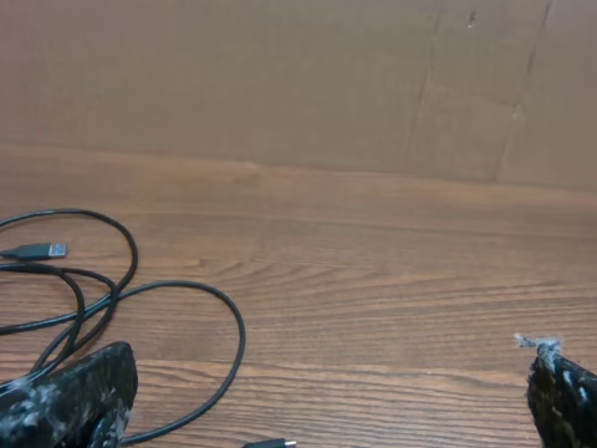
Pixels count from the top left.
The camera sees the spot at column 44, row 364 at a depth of 0.294 metres.
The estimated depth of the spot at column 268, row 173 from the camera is 0.589 metres.
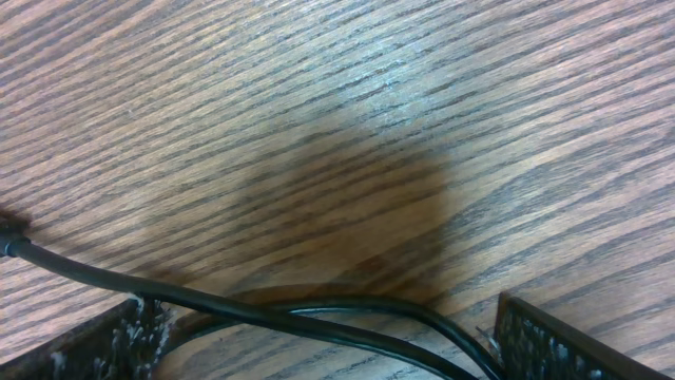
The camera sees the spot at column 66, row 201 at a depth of 0.107 metres.
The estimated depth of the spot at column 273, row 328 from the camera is 0.102 metres.
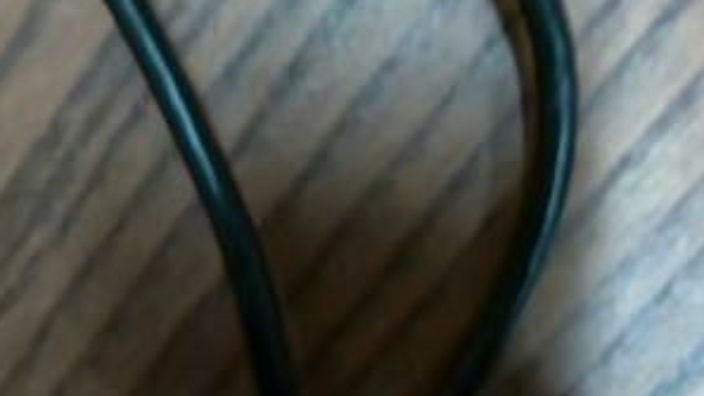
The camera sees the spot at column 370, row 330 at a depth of 0.098 metres.
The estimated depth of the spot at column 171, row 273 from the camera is 0.099 metres.
